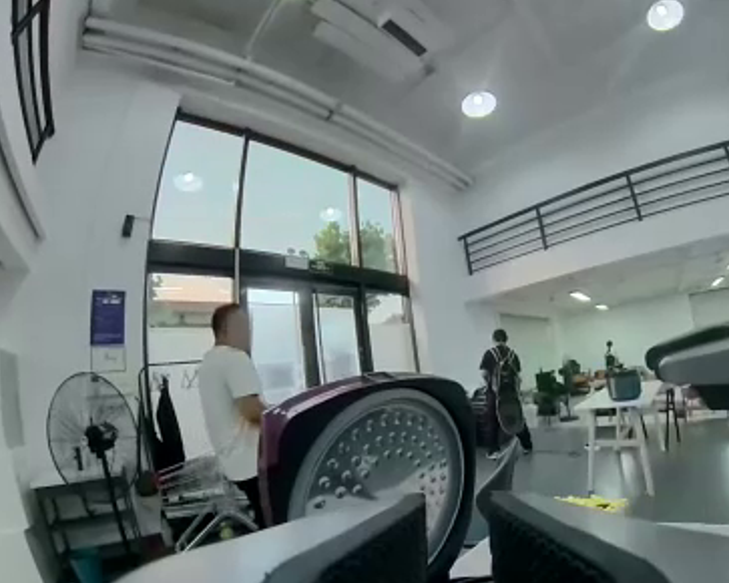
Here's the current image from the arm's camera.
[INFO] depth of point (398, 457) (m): 0.3
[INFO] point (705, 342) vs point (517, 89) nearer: point (705, 342)
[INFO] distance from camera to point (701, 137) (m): 2.4
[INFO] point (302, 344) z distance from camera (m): 3.7
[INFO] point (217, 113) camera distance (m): 3.7
